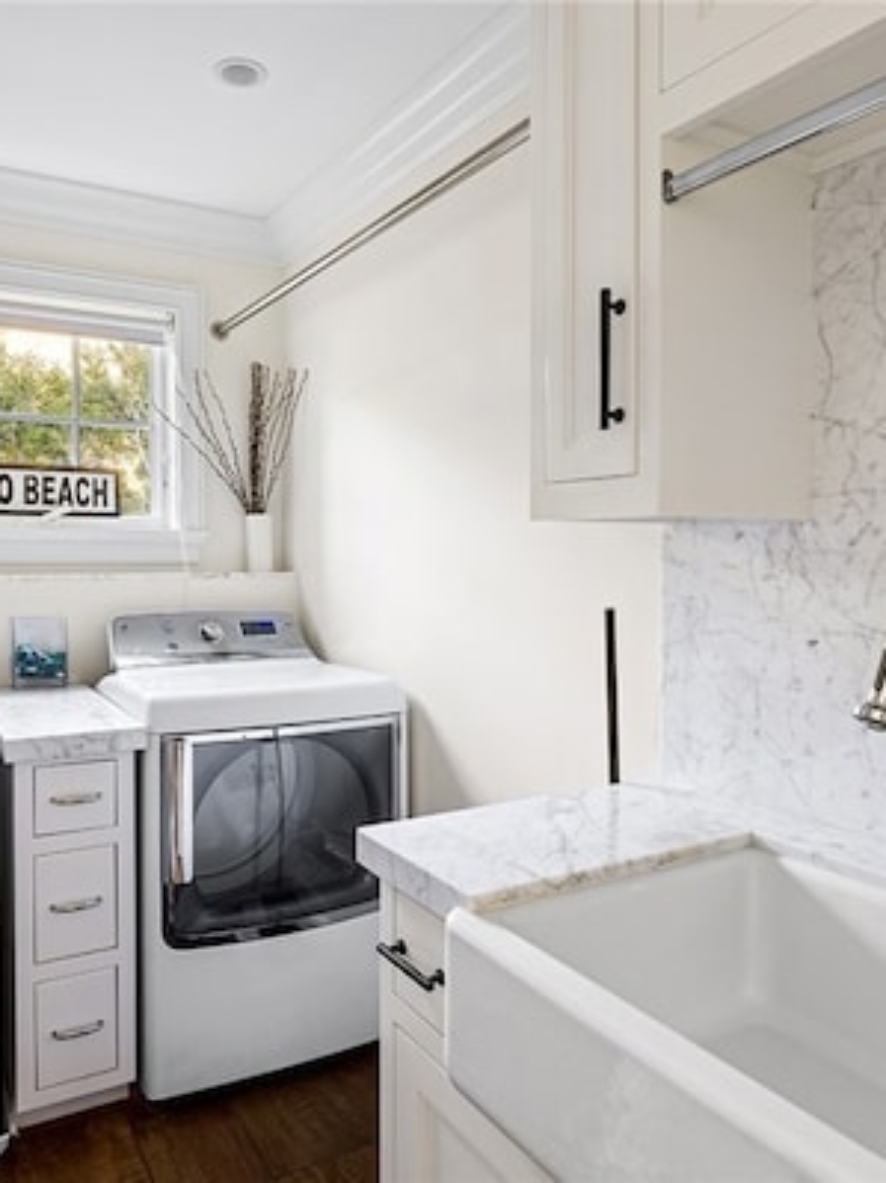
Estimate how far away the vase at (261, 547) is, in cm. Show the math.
Edge pixels: (258, 513), (261, 573)
Actual size: about 20.4 cm
Apparent size = sqrt((261 - 258)^2 + (573 - 513)^2) = 60 px
Focal length: about 910 px
Depth = focal length * actual size / apparent size = 910 * 20.4 / 60 = 309.4 cm
